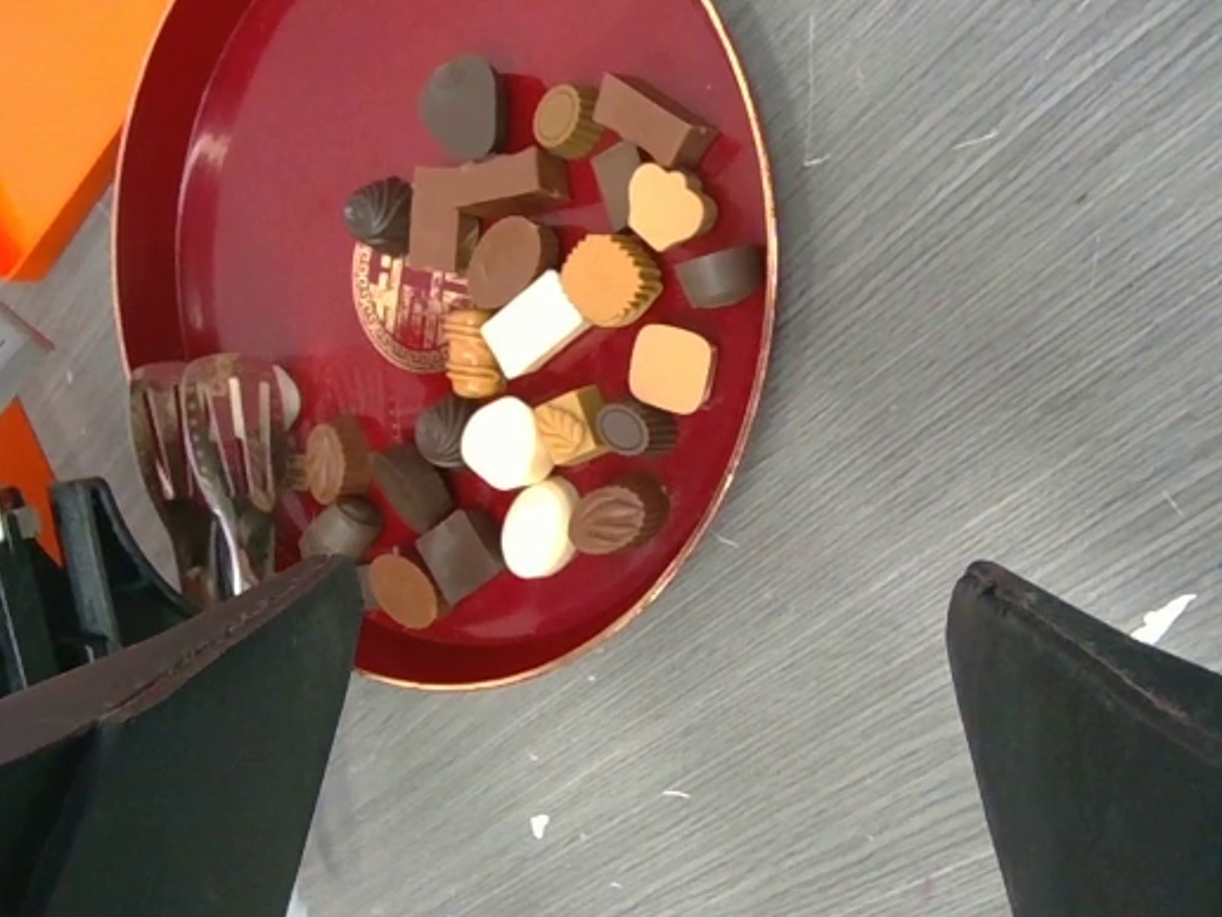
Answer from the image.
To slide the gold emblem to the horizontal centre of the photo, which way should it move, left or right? right
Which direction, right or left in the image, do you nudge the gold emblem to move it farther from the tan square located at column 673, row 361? left
